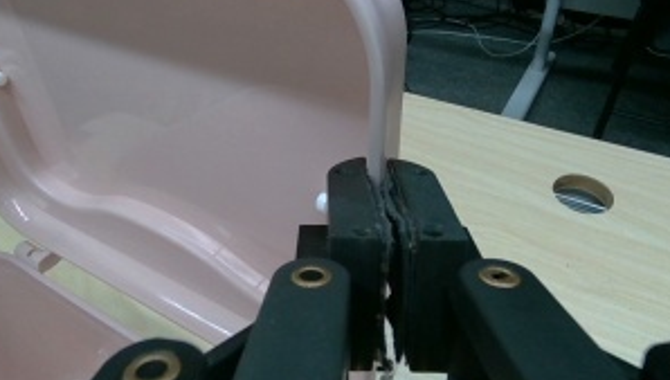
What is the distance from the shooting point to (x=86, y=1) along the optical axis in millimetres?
172

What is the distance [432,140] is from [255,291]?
33.2 centimetres

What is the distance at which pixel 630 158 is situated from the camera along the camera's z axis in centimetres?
45.6

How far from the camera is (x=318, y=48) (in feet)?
0.42

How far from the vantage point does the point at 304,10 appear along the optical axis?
121 millimetres

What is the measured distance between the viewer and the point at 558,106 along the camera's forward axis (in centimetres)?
154.8

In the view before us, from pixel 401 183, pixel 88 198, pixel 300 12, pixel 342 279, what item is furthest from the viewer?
pixel 88 198

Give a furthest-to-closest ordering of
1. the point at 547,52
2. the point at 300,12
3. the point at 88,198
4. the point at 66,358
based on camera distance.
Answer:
the point at 547,52
the point at 66,358
the point at 88,198
the point at 300,12

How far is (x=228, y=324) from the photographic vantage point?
19.7 cm

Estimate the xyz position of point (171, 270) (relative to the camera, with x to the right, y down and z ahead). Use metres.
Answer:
(-0.070, 0.035, 0.211)

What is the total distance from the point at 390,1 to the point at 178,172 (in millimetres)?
133

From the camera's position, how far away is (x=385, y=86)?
0.295ft

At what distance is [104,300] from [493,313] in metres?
0.37

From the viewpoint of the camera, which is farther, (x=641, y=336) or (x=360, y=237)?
(x=641, y=336)

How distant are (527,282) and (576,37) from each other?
2006 millimetres

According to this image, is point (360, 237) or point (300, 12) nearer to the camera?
point (360, 237)

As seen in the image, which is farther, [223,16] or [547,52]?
[547,52]

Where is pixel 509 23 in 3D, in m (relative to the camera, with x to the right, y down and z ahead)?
(0.711, -0.679, 1.959)

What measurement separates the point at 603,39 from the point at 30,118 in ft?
6.62

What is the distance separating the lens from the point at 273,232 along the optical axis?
0.18m

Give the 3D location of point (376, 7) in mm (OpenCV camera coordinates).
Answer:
(7, -33, 86)

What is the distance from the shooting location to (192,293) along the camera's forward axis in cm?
20.7

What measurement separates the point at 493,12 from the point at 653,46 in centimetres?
108.1
